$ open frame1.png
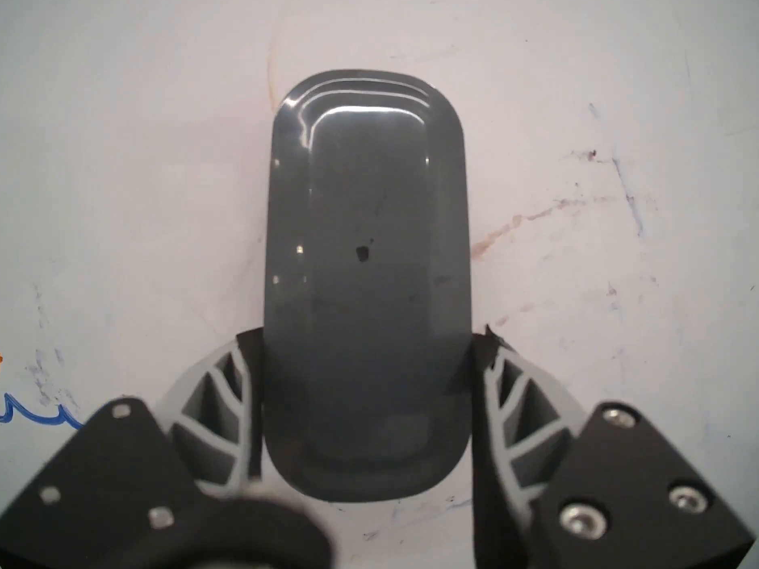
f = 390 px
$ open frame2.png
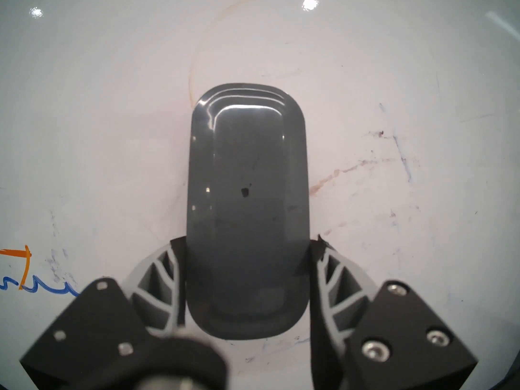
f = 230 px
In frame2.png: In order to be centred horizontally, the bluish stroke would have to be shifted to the right.
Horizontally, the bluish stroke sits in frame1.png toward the left.
